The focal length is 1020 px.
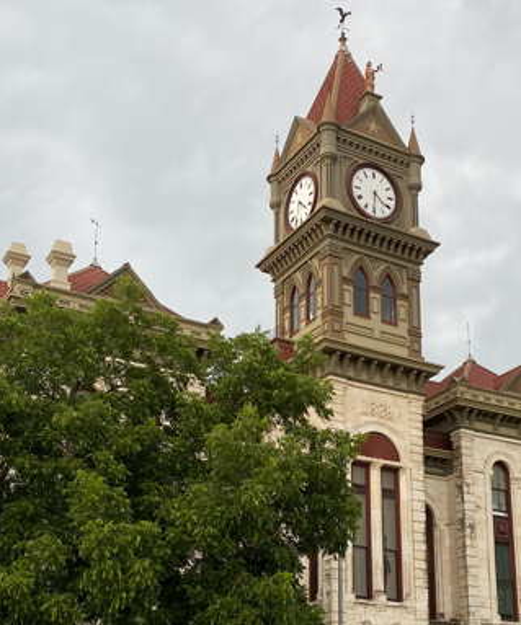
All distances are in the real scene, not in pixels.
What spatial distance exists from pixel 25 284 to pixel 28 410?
34.6 ft

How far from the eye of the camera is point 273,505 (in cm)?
2207

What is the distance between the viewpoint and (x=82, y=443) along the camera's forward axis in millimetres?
21138

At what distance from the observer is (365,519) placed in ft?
115

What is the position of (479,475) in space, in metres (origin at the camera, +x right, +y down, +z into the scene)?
(8.53, 6.36, 39.19)

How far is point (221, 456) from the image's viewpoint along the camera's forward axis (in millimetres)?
20856

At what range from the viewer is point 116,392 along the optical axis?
77.9 ft

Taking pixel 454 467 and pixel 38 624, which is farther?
pixel 454 467

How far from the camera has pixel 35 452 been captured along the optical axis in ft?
72.3

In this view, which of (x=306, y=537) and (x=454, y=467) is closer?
(x=306, y=537)

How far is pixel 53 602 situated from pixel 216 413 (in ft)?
21.1

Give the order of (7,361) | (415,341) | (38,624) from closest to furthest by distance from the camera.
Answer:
(38,624), (7,361), (415,341)

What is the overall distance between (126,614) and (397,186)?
24483 millimetres

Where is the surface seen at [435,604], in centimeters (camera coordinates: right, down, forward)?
(663, 1108, 3784)

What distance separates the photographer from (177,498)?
69.0 ft

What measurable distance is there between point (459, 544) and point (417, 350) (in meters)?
7.59

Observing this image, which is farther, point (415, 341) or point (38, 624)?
point (415, 341)

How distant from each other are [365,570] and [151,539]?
16.8 m

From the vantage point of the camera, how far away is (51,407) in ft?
71.8

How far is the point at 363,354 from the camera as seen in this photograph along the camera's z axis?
36.2 metres

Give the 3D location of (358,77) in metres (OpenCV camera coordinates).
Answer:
(4.15, -9.90, 43.74)

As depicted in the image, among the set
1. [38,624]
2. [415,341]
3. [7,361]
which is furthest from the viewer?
[415,341]

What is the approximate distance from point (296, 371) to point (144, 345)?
391 centimetres
